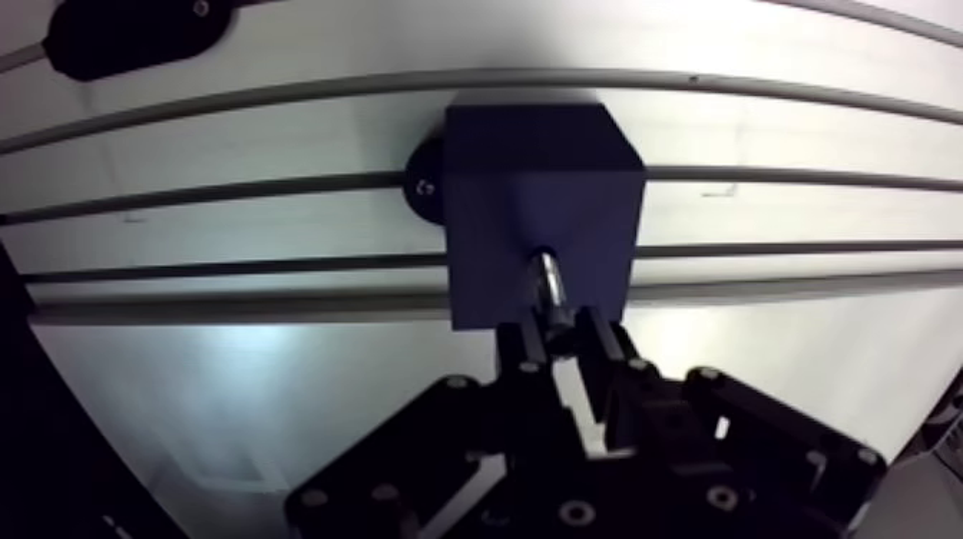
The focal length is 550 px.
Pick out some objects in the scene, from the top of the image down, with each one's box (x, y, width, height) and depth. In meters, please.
- black plastic part: [43, 0, 191, 82], 0.201 m
- black plastic part: [443, 102, 205, 229], 0.192 m
- black plastic part: [403, 136, 41, 90], 0.259 m

